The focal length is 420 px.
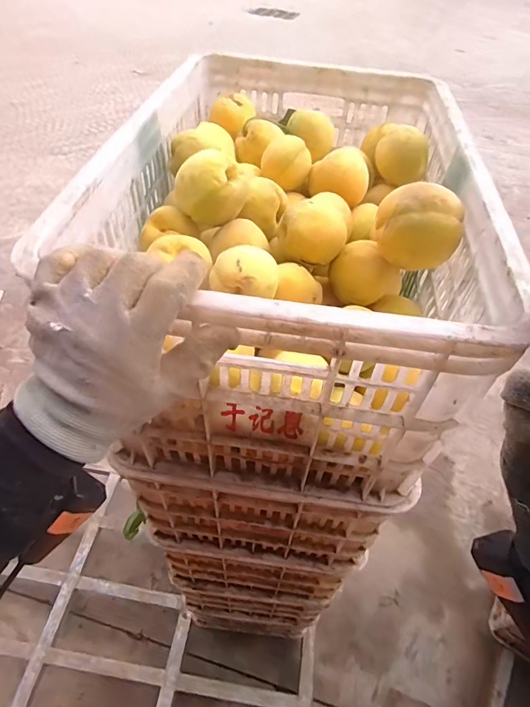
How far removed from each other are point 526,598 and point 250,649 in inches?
51.67

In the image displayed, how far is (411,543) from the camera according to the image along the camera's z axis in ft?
5.11

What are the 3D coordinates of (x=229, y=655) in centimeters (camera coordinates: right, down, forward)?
(-10.9, 93.9, 133.8)

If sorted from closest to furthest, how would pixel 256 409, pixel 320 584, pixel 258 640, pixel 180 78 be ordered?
1. pixel 256 409
2. pixel 180 78
3. pixel 320 584
4. pixel 258 640

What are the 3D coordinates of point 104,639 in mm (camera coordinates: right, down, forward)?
(-488, 867, 1310)

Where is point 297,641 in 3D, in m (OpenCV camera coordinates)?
(0.101, 0.873, 1.300)

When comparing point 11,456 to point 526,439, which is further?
point 11,456

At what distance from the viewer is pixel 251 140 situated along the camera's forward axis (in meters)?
0.56

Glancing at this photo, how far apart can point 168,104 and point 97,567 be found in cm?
143.1

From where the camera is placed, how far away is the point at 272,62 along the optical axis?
0.59 meters

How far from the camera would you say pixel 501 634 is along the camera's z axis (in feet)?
4.30

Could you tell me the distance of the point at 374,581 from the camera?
60.79 inches

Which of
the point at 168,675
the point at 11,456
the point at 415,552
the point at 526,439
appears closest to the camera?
the point at 526,439

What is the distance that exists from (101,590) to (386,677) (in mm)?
957

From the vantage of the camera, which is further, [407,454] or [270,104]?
[270,104]

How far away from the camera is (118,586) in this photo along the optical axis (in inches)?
53.15

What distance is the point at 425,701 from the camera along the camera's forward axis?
1329 millimetres

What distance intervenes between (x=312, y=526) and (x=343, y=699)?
1.12 meters

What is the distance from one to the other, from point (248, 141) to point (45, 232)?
35.7cm

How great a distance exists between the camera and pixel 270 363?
320 millimetres

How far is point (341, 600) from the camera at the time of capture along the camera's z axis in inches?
60.11

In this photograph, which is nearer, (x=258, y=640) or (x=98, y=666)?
(x=98, y=666)

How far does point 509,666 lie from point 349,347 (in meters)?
1.51
